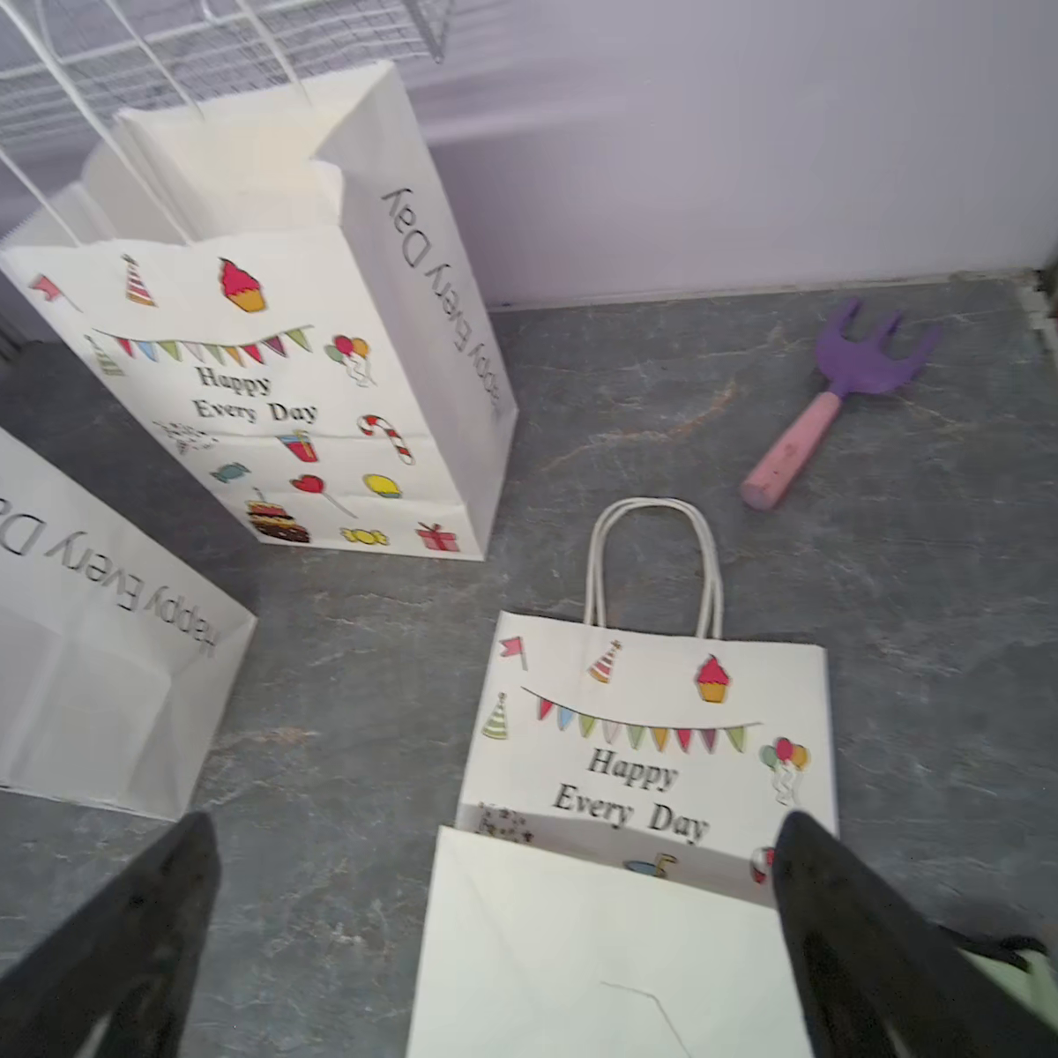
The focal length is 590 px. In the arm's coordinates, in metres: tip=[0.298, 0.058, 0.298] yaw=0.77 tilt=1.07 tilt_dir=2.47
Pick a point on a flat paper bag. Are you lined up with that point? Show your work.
Flat paper bag: pixel (645, 733)
Going straight down, the gripper lands at: (602, 916)
Error right in the picture: about 0.034 m
Error up in the picture: about 0.092 m
Picture right, in the arm's axes = (cos(yaw), sin(yaw)) = (cos(0.77), sin(0.77)) = (0.718, 0.696)
Picture up, in the arm's axes = (-sin(yaw), cos(yaw)) = (-0.696, 0.718)
Move = error right * picture right + error up * picture up = 0.034 * (0.718, 0.696) + 0.092 * (-0.696, 0.718) = (-0.040, 0.090) m
New position = tip + move = (0.298, 0.058) + (-0.040, 0.090) = (0.258, 0.148) m
Length of the move = sqrt((-0.040)^2 + 0.090^2) = 0.098 m
Lined up (within 0.02 m)? 0.098 >= 0.02, so no
